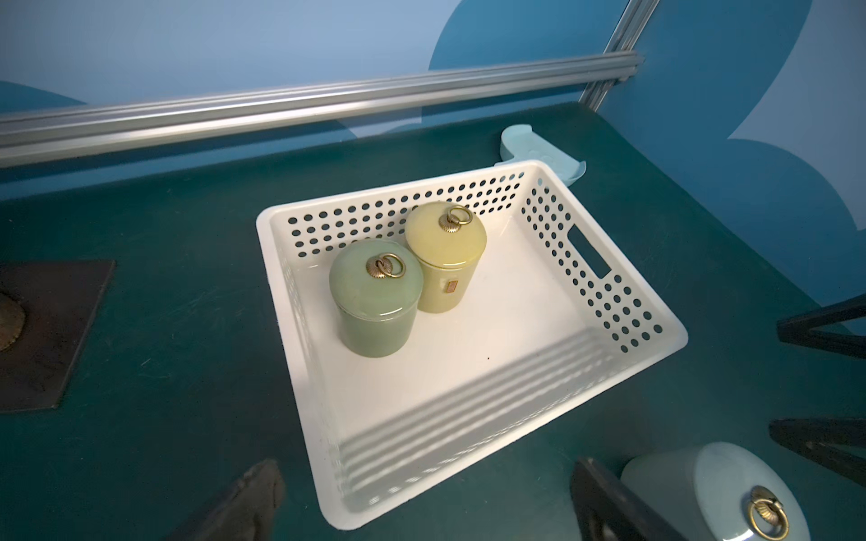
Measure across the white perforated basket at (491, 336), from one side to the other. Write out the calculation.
Actual size ≈ 25.2 cm
Edge pixels: (374, 188), (514, 441)
Size in pixels = √((514 - 374)² + (441 - 188)²) = 289 px
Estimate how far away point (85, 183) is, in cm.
35.6
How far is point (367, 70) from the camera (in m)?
0.42
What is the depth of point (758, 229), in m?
0.50
